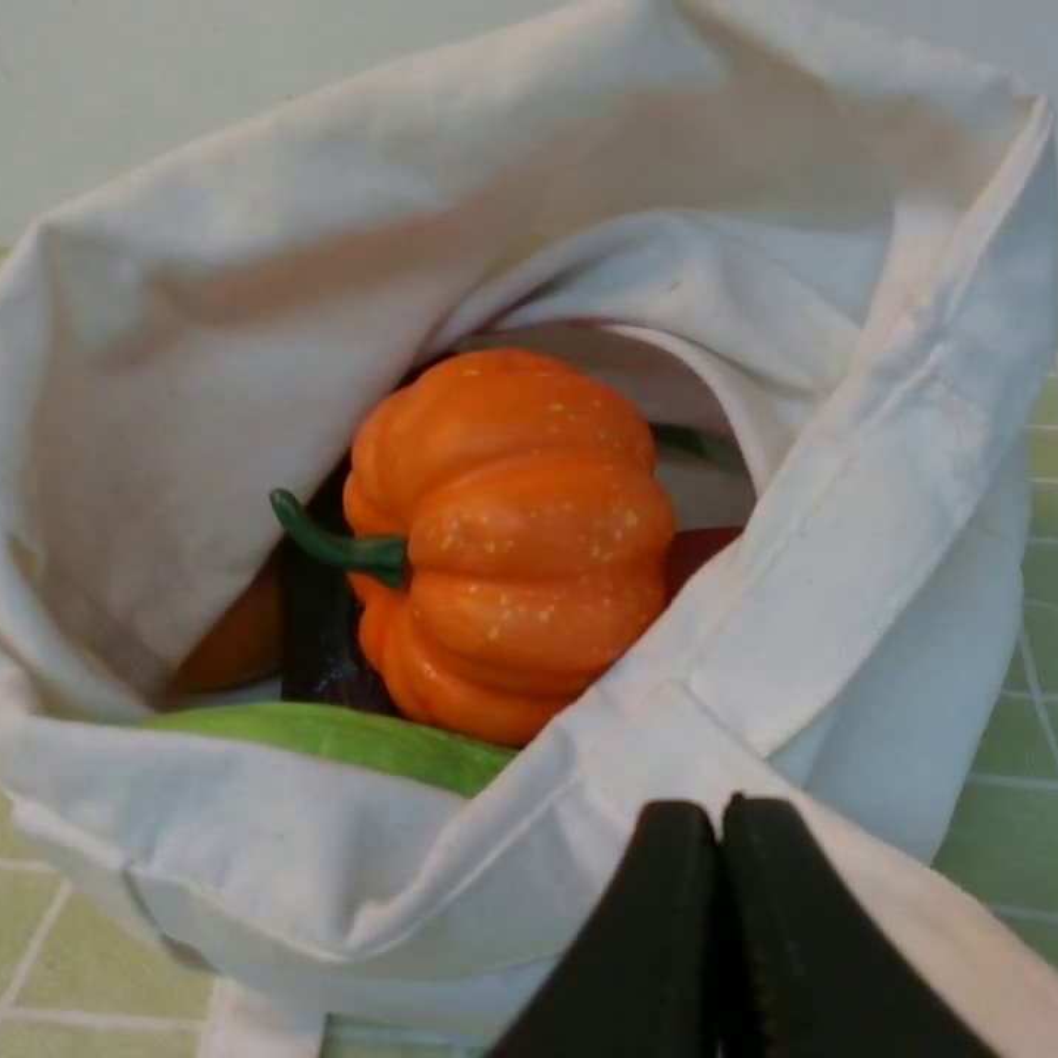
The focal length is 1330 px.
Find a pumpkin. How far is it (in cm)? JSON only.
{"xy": [507, 509], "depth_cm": 26.3}
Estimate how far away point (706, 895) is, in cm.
9.6
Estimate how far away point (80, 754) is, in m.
0.188
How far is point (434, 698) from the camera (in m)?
0.278
